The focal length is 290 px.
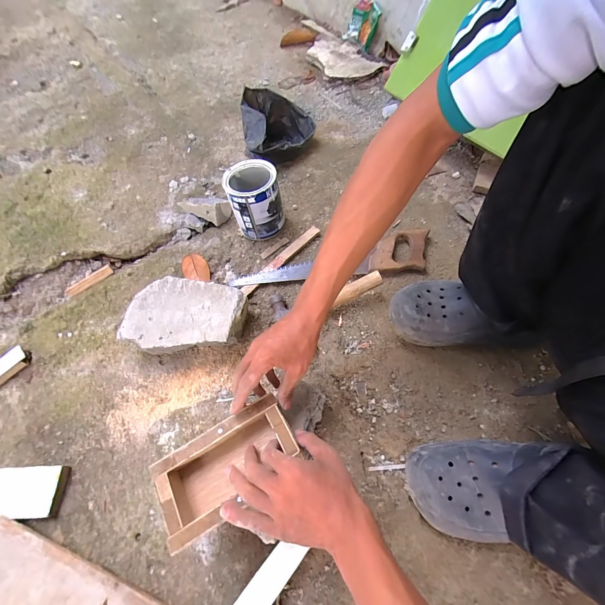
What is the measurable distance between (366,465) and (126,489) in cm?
38.3

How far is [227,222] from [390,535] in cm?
68.2

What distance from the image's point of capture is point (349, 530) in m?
0.275

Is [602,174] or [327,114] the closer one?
[602,174]

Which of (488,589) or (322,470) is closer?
(322,470)

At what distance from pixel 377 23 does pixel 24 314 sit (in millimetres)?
1371

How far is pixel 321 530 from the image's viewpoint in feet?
0.965

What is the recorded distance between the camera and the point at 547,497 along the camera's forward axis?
1.024 feet

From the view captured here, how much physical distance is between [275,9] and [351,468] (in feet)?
5.699

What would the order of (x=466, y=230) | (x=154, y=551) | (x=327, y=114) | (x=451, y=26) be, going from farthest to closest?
1. (x=327, y=114)
2. (x=451, y=26)
3. (x=466, y=230)
4. (x=154, y=551)

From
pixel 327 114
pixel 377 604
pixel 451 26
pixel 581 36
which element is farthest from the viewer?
pixel 327 114

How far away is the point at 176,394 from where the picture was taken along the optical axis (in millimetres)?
522

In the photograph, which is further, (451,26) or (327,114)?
(327,114)

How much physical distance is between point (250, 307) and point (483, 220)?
431mm

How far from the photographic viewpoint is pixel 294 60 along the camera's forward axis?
3.557ft

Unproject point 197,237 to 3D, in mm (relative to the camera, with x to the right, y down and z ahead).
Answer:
(-247, -154, 692)

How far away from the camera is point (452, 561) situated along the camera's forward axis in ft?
1.313

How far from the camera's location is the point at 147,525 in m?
0.440

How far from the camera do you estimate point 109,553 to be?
427 mm

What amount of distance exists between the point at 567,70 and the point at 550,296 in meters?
0.280

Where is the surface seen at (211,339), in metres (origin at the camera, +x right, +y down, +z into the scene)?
(-0.152, 0.061, 0.491)

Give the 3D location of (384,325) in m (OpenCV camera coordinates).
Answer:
(0.159, 0.044, 0.564)

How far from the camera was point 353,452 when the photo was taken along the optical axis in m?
0.468
